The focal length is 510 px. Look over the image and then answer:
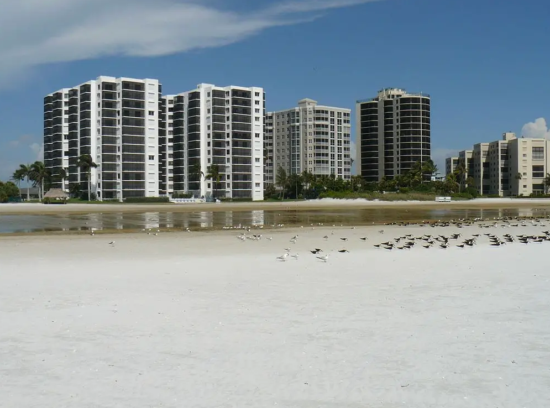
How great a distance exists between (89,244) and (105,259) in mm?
5551

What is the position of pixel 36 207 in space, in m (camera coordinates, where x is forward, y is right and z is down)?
(76.18, -35.68, 0.46)

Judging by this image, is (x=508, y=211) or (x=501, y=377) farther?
(x=508, y=211)

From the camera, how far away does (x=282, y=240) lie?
22.5m

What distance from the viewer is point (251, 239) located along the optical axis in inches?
902

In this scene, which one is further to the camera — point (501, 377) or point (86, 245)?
point (86, 245)

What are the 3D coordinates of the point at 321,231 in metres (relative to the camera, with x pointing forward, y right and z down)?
(27.94, 2.56, 1.54)

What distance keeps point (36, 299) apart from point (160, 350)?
4082 mm

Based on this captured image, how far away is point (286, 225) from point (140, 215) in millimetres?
22858

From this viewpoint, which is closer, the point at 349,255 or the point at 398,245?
the point at 349,255

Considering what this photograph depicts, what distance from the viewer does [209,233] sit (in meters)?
27.6

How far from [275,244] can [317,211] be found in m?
40.7

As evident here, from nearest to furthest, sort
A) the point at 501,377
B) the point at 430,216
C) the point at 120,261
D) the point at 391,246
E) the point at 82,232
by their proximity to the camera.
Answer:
1. the point at 501,377
2. the point at 120,261
3. the point at 391,246
4. the point at 82,232
5. the point at 430,216

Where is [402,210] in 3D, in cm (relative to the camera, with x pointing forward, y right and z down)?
(6373, 1606, 80)

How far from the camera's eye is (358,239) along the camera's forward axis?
22.4m

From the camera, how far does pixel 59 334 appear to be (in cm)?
693

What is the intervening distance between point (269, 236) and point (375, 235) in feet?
16.8

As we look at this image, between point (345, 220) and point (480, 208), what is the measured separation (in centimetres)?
3962

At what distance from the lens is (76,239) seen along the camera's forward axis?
23806 millimetres

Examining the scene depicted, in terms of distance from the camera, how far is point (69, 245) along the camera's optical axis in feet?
66.9

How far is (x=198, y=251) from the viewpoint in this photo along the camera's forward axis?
713 inches

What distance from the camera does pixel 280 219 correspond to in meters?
43.3

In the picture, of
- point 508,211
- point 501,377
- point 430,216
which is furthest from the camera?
point 508,211
